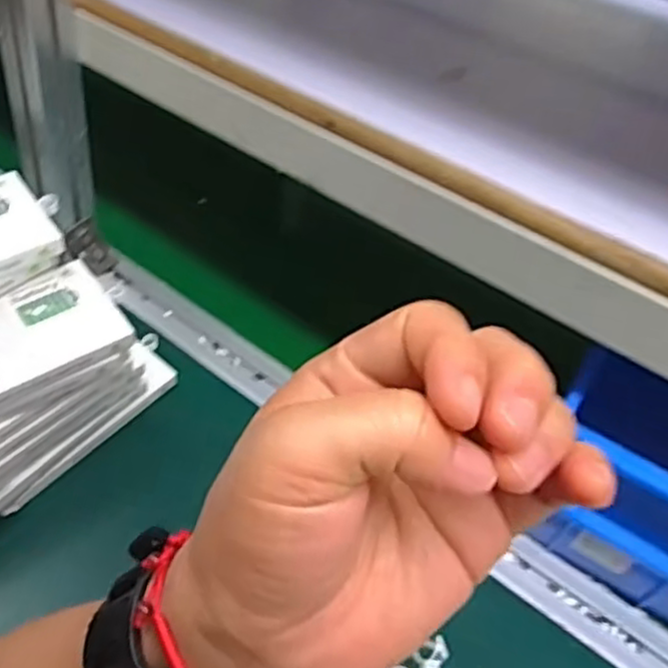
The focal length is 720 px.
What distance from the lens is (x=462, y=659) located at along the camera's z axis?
440mm

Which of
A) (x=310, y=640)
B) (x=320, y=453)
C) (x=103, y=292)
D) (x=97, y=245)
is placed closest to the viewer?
(x=320, y=453)

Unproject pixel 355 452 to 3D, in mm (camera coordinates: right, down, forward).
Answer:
(3, 28, 177)

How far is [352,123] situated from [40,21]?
228 mm

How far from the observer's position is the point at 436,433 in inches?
7.07

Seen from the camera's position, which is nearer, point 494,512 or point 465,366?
point 465,366

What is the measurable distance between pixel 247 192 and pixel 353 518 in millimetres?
693

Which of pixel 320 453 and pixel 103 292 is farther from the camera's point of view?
pixel 103 292

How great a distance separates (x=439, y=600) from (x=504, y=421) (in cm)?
5.9

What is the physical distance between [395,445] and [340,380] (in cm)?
4.1

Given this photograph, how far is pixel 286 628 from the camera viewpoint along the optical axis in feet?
0.638

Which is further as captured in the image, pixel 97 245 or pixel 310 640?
pixel 97 245

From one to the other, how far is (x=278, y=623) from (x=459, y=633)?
0.287 m

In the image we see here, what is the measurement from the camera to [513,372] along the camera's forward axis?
0.636ft

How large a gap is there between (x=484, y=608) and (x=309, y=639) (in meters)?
0.297

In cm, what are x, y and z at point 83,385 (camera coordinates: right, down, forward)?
(-15.3, 3.1, 42.2)

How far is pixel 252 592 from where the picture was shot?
0.615ft

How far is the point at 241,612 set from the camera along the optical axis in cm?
19.3

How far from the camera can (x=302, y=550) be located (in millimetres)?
183

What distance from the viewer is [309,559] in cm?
18.4

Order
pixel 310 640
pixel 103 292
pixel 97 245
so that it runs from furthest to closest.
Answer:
pixel 97 245 → pixel 103 292 → pixel 310 640

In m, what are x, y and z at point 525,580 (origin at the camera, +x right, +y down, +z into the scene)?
(0.114, 0.154, 0.495)

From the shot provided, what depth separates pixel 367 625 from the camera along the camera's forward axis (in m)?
0.203
